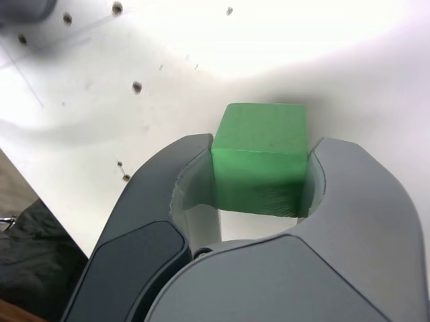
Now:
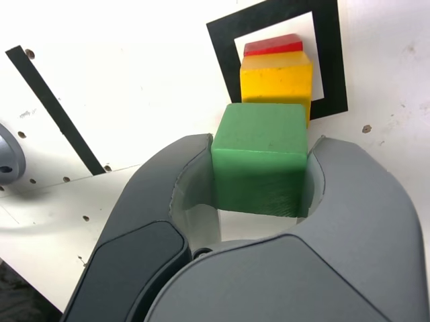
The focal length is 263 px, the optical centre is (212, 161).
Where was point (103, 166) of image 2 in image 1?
out of view
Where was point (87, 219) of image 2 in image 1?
[139, 90]
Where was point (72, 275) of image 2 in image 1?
[107, 197]
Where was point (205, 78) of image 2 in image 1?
out of view
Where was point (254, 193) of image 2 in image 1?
moved
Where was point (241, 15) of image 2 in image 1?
out of view
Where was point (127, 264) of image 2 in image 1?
on the gripper
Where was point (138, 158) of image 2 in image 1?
out of view
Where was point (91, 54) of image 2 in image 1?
out of view
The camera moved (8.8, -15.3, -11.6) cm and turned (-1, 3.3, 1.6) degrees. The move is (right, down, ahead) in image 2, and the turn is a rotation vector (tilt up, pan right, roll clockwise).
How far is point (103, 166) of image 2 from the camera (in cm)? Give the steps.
In image 1: out of view, so can't triangulate
Estimated depth ~ 30.7 cm
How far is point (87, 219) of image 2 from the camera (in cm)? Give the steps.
In image 1: (139, 90)
Lens distortion: small
Without the rotation = (139, 90) rotated by (1, -3.3, -1.6) degrees = (120, 86)
Parallax in y = 86 - 219 = -133 px
Pixels from centre = 86 - 161 = -75 px
Depth = (focal length * move down - pixels from centre * move ahead) / parallax = (263 * (-15.3) - (-75) * (-11.6)) / (-133) = (-4023.9 - 870) / (-133) = -4893.9 / (-133) = 36.8 cm
